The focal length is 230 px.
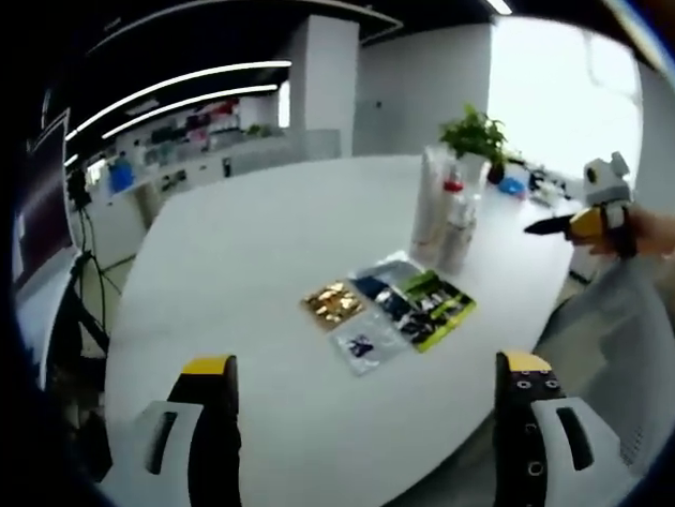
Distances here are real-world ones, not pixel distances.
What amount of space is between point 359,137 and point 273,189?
3.034 metres

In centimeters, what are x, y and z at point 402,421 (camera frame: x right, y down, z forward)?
(5.4, 15.0, 15.6)

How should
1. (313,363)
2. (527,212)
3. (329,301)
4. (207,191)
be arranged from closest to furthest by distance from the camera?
(313,363) < (329,301) < (527,212) < (207,191)

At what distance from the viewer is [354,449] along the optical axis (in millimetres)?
138

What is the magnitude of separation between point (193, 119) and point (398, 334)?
5113 millimetres

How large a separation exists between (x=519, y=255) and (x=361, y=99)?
11.386 ft

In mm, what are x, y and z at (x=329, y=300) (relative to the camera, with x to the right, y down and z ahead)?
(-11, 61, 292)

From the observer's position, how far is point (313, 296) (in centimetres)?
30.1

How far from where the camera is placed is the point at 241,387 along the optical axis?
0.619 feet

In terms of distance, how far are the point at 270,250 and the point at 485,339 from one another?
36.8 centimetres

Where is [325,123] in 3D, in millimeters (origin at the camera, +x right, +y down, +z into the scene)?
(-183, -1588, 2474)

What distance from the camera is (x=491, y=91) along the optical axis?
1.486 meters

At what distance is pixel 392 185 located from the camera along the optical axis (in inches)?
28.71

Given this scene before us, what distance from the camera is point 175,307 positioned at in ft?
0.913

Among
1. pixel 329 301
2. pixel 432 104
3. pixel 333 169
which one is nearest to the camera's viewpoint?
pixel 329 301

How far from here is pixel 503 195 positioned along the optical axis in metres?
0.728

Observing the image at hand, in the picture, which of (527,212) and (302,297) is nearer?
(302,297)

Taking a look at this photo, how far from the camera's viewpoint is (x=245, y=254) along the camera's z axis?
0.392 meters

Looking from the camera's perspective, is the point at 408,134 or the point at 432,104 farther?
the point at 408,134

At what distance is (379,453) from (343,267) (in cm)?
26.4

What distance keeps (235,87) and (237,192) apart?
16.897 feet

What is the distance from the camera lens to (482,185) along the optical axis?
0.819 metres

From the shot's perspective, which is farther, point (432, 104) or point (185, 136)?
point (185, 136)
